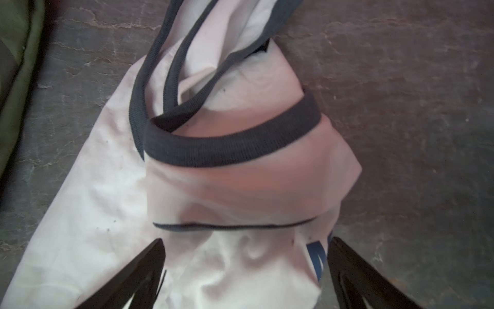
Distance from the jaw tips to the white cloth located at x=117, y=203 along the approach axis? Report lengths in centimetres.
4.1
Which direction, left or right, aligns the end effector with the white cloth?
left
